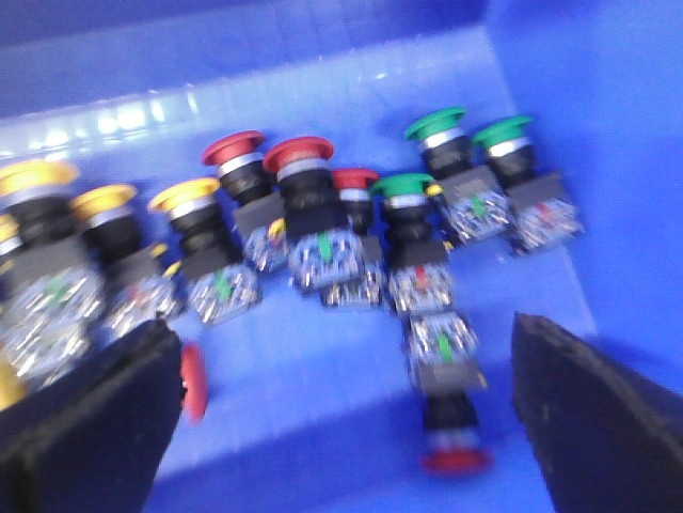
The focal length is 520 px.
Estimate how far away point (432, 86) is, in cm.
33.8
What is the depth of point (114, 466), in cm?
8.0
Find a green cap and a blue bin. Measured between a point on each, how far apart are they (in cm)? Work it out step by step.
Green cap: at (442, 120), depth ~ 30.1 cm
Blue bin: at (117, 88), depth ~ 31.2 cm
Offset across the image ~ 19.1 cm
Depth offset = 31.2 - 30.1 = 1.1 cm
Straight-line distance = sqrt(offset across the image**2 + depth offset**2) = sqrt(19.1**2 + 1.1**2) = 19.1 cm
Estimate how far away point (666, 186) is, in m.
0.241
